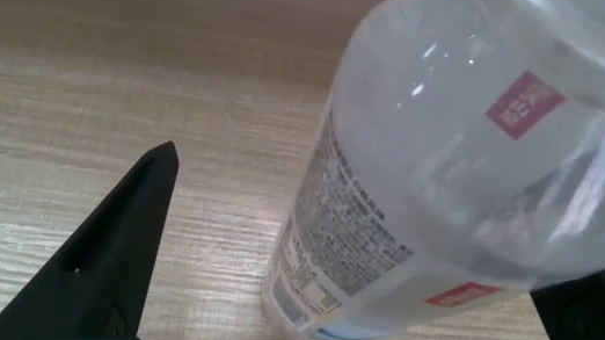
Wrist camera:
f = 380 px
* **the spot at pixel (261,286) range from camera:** 0.20 m
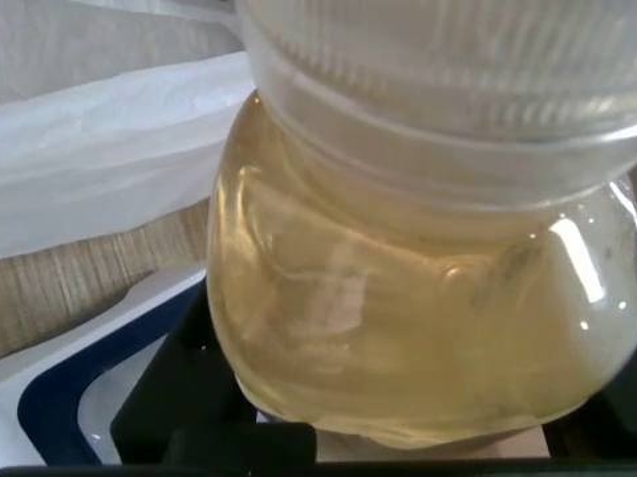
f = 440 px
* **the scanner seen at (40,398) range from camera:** 0.17 m
